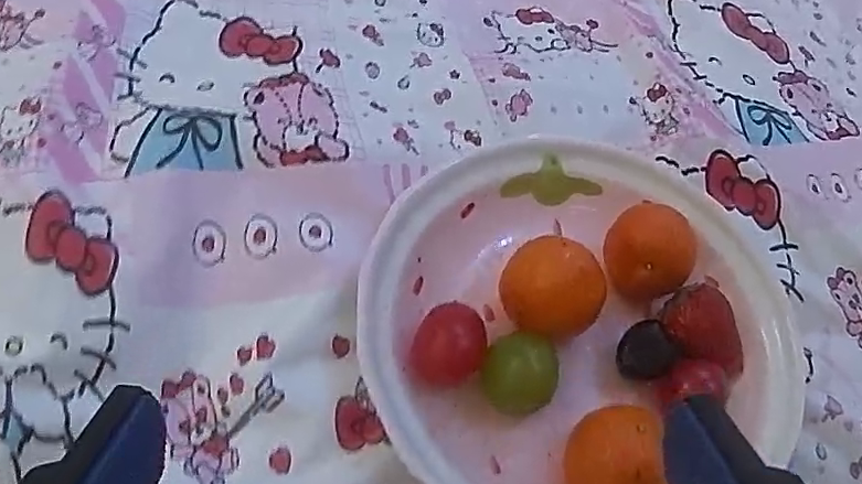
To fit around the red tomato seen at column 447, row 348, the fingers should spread 3 centimetres.
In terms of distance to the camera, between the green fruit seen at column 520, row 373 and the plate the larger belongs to the plate.
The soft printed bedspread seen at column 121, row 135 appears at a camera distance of 29 centimetres.
